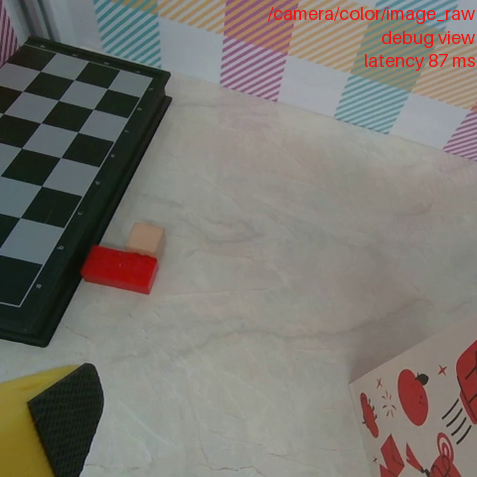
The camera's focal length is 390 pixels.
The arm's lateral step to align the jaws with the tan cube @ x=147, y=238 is 5.5 in to the left.
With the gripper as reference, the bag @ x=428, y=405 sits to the right.
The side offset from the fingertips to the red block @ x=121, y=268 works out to 6.3 in to the left.
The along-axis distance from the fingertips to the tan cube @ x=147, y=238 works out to 10.9 in.
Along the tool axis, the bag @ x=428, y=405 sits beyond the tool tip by 4.5 in.
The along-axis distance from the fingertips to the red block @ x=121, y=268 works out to 10.0 in.
